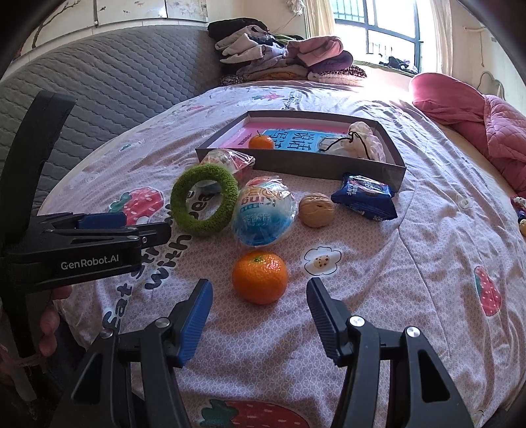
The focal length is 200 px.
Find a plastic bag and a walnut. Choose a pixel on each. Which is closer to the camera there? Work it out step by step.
Plastic bag: pixel (265, 210), depth ≈ 14.7 cm
Walnut: pixel (316, 207), depth ≈ 17.4 cm
Compare the depths: 14.7 < 17.4
Answer: plastic bag
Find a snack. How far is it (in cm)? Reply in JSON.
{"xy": [368, 197], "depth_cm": 17.2}
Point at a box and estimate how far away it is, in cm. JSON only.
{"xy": [302, 161], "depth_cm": 24.3}
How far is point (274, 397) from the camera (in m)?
0.092
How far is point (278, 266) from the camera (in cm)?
13.9
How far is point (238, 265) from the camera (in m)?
0.142
